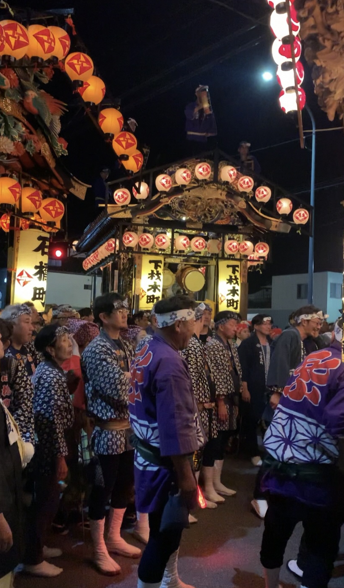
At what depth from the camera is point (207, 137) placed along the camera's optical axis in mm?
15411

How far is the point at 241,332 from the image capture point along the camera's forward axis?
1013 centimetres

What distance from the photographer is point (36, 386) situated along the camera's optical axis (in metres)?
3.99

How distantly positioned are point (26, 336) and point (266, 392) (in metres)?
3.43

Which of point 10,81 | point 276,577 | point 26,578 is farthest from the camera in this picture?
point 10,81

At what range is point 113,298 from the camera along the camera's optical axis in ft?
14.1

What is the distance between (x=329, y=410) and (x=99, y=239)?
15.7 meters

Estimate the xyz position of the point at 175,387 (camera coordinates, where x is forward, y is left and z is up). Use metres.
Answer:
(2.81, -0.02, -0.57)

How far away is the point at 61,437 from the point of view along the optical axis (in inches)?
154

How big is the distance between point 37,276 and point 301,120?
8.60 m

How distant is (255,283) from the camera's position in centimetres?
3853

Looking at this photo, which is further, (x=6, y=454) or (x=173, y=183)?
(x=173, y=183)

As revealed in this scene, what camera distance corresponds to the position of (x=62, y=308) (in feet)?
24.4

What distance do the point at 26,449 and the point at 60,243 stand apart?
726 inches

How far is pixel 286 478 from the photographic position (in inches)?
112

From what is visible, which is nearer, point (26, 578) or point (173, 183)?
point (26, 578)

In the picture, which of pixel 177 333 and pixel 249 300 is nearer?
pixel 177 333

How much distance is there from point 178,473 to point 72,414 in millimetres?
1602

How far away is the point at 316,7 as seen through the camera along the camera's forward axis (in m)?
2.77

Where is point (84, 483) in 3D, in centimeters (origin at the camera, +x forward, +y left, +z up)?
(479, 91, -197)

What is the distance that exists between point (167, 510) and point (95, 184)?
50.0 ft

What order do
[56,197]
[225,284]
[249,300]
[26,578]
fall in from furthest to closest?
[249,300]
[225,284]
[56,197]
[26,578]

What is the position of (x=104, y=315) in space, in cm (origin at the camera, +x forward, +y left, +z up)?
(427, 63, -20)
